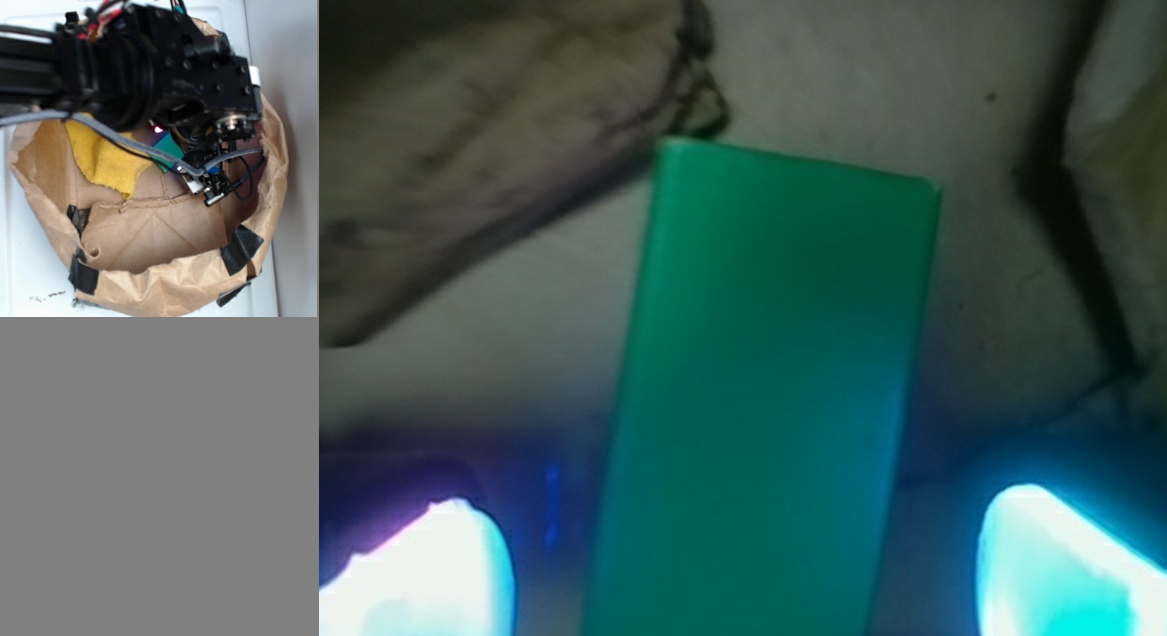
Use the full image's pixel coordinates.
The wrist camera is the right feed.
Query: In this image, is the green block near (763,440) over 9.9 centimetres away from the camera? Reply YES or NO.
Result: NO.
Query: Guess how far the spot at pixel (671,300) is from the lens. [centimeters] No need to be exact. Answer in a sentence.
Result: Along the camera's viewing axis, the spot at pixel (671,300) is 7 centimetres out.
Query: Is the spot at pixel (1056,59) more distant from the camera than 3.9 centimetres? Reply YES or NO.
Result: YES.
Query: Need depth of the spot at pixel (1053,79) from the camera. [centimeters] No need to be exact. Answer in a sentence.
Result: Seen from the camera, the spot at pixel (1053,79) lies at a depth of 8 centimetres.
Query: Estimate the distance between the camera and the spot at pixel (374,184). [centimeters] No need to be exact. Answer in a sentence.
Result: Looking through the camera, the spot at pixel (374,184) is about 7 centimetres away.
Query: Estimate the distance between the camera and the spot at pixel (1140,295). [centimeters] No need to be exact. Answer in a sentence.
Result: From the lens, the spot at pixel (1140,295) is about 7 centimetres away.
Query: Depth to the spot at pixel (993,459), please. [centimeters] No need to be exact. Answer in a sentence.
Result: Looking through the camera, the spot at pixel (993,459) is about 8 centimetres away.
